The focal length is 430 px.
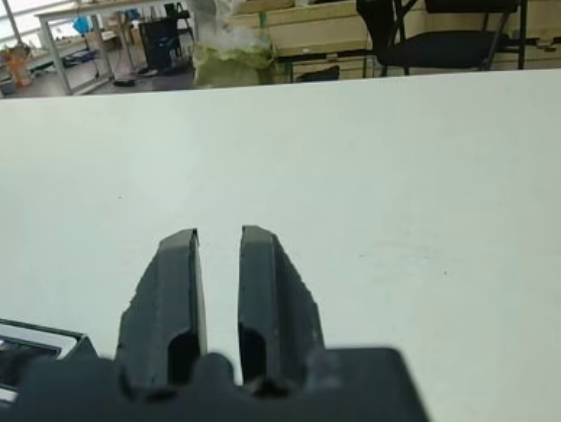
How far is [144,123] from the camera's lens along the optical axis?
0.613m

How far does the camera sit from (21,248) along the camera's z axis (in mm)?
332

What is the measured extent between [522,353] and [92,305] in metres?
0.237

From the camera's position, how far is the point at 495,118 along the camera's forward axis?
0.478m

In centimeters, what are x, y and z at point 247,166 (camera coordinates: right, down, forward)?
(-3.4, -4.4, 43.3)

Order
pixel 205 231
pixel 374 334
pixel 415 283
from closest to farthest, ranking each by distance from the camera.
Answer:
pixel 374 334 < pixel 415 283 < pixel 205 231

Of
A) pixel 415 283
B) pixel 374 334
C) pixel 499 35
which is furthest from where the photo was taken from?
pixel 499 35

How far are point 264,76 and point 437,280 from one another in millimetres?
2618

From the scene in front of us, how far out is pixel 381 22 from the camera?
2.314m

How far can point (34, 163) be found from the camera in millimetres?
517

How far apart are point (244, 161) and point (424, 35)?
2.221m

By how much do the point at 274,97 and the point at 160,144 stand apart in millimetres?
200

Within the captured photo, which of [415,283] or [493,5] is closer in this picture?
[415,283]

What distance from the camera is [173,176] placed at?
430 mm

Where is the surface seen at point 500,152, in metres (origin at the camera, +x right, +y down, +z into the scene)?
(0.187, -0.048, 0.403)

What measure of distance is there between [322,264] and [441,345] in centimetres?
8.8

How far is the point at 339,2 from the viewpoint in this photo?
2698 mm

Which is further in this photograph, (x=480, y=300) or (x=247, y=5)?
(x=247, y=5)

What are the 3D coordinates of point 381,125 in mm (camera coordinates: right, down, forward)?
(107, -91, 495)

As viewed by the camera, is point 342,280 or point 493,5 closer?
point 342,280

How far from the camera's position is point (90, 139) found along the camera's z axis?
57.5 cm

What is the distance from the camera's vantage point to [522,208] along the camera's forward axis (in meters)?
0.317

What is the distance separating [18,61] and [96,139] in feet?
12.963
